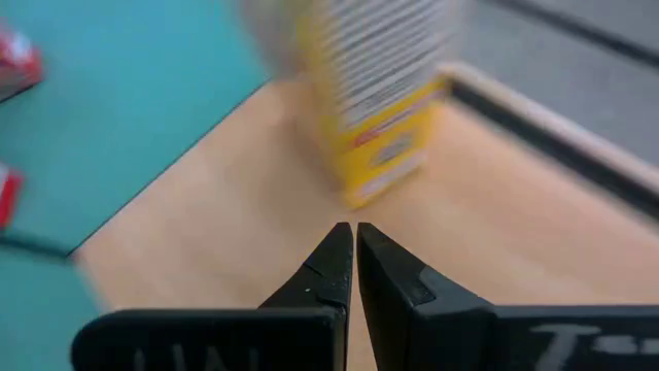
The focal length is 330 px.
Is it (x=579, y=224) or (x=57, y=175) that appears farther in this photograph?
(x=57, y=175)

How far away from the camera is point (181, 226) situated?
17.4 cm

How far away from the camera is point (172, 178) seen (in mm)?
186

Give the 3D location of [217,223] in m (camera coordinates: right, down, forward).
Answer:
(-0.055, 0.020, 0.171)

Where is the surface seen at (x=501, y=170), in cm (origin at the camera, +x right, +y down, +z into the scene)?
(8.1, -0.6, 15.5)

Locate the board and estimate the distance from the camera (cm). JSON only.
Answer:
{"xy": [238, 207], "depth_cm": 17.2}

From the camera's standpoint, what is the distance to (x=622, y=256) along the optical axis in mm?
132

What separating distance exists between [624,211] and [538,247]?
3.9 centimetres

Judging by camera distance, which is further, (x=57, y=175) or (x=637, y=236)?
(x=57, y=175)

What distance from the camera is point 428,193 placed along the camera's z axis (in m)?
0.157

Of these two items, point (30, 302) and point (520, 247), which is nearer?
point (520, 247)

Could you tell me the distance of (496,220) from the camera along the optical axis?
5.77 inches

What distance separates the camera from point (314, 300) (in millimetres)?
61

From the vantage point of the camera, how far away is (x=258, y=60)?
27.1 centimetres

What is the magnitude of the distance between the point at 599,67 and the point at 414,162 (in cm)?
111.8

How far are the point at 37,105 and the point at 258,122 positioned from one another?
0.246 m

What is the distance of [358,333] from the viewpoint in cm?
13.9

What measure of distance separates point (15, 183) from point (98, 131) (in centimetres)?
6.9
